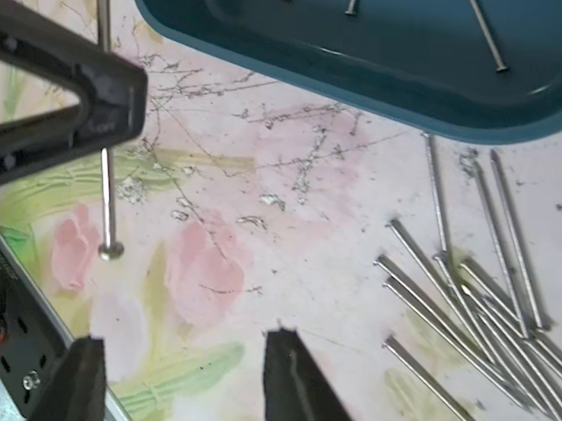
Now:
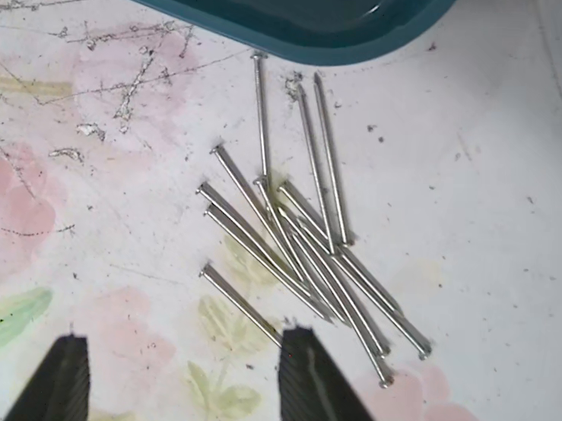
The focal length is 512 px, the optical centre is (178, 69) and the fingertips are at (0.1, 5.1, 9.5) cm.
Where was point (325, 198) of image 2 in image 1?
[513, 278]
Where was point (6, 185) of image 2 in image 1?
[202, 247]
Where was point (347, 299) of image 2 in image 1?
[549, 389]
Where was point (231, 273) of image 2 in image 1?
[416, 347]
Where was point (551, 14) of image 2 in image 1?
out of view
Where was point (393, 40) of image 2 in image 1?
out of view
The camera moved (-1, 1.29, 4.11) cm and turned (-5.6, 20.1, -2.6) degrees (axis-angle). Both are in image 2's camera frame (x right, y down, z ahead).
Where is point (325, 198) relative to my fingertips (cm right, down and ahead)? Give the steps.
Same point in image 1: (513, 278)
Lens distortion: small
Corrected for the turn = (513, 278) rotated by (5.6, -20.1, 2.6) degrees = (284, 206)
Shift in x = 284 - 325 = -41 px
Pixels from centre = 284 - 178 = 106 px
Depth = (focal length * move right - pixels from centre * move ahead) / shift = (512 * (-1) - 106 * 4.11) / (-41) = (-512 - 435.66) / (-41) = -947.66 / (-41) = 23.1 cm
Right of the camera ~ 6.6 cm
Down from the camera ~ 5.4 cm
From the fingertips = (right, down, depth) - fingertips = (6.6, 5.4, 23.1) - (0.1, 5.1, 9.5) = (6.5, 0.3, 13.6) cm
Is that point where the fingertips would close? no
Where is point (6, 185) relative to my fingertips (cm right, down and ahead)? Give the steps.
Same point in image 1: (202, 247)
Lens distortion: small, but non-square pixels can throw off triangulation
Depth ~ 29.4 cm
Right of the camera ~ -9.9 cm
Down from the camera ~ 6.2 cm
From the fingertips = (right, down, depth) - fingertips = (-9.9, 6.2, 29.4) - (0.1, 5.1, 9.5) = (-10.0, 1.1, 19.9) cm
Is that point where the fingertips would close? no
